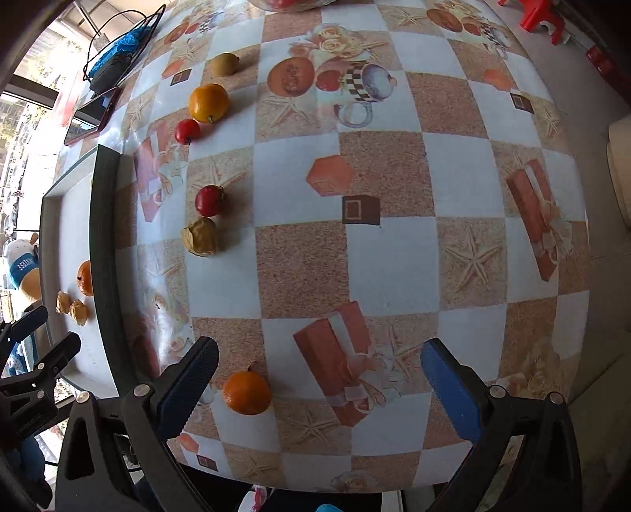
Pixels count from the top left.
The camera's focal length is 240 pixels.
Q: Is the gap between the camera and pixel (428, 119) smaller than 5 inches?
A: No.
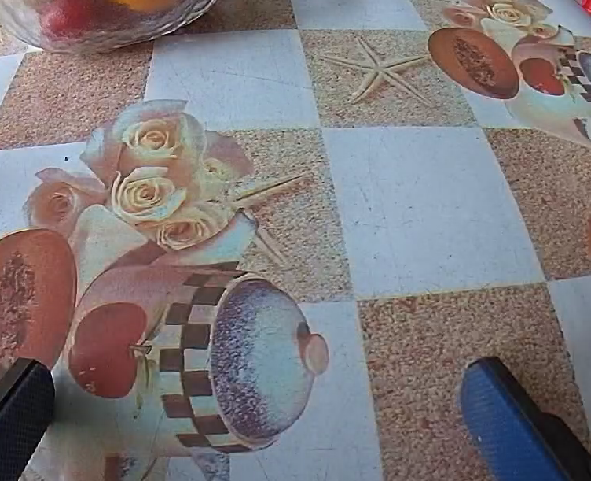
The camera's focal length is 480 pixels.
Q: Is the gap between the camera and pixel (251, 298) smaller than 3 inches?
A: No.
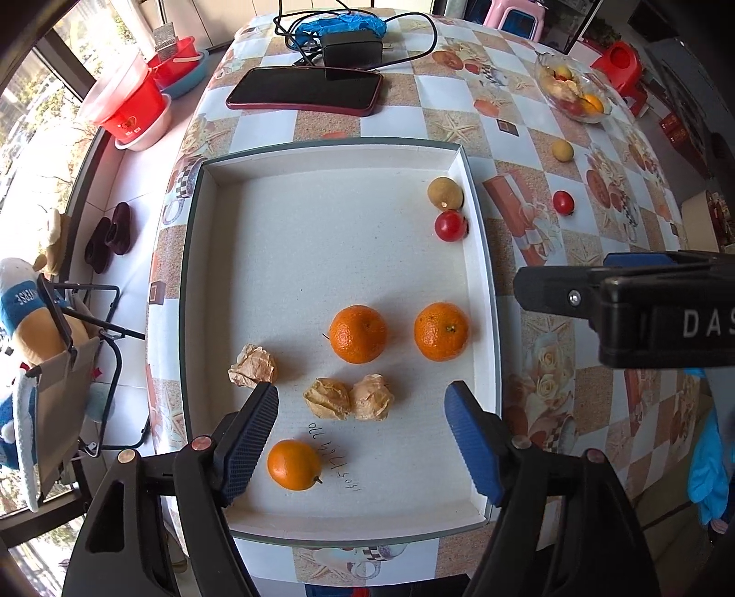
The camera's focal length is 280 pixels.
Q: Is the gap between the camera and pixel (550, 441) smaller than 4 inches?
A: No.
